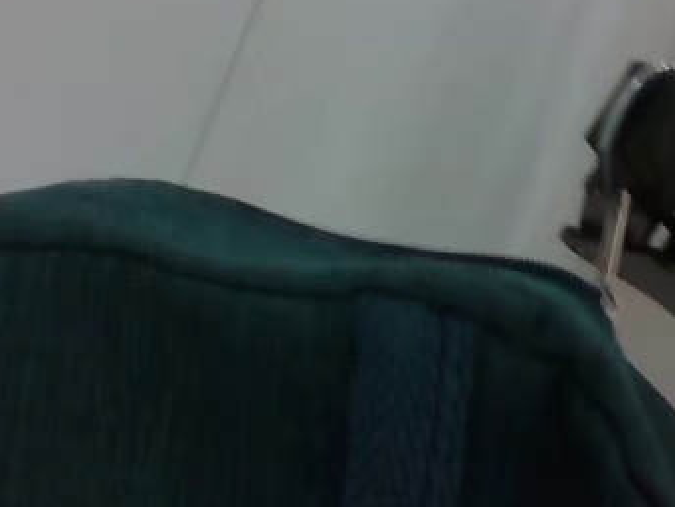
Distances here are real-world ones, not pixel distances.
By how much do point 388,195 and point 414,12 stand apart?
6.16 inches

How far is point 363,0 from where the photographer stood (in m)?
0.771

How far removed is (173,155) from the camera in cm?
65.9

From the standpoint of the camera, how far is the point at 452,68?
0.942 metres

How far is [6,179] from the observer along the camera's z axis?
0.548 meters

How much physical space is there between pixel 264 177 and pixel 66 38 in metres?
0.232

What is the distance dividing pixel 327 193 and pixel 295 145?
0.076 m

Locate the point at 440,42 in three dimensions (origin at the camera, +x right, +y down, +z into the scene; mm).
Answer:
(78, -159, 902)

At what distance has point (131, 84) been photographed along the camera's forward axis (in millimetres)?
600

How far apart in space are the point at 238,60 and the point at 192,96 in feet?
0.134

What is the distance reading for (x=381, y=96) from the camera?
2.799 feet

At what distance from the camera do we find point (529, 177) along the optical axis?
4.013 ft

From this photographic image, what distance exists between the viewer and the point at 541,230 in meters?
1.337

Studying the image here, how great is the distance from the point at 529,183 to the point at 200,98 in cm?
63.5

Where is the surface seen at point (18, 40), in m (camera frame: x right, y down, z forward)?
(-0.138, -0.092, 0.517)

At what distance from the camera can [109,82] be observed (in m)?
0.583

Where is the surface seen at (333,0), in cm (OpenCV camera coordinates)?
(-0.2, -15.7, 73.9)
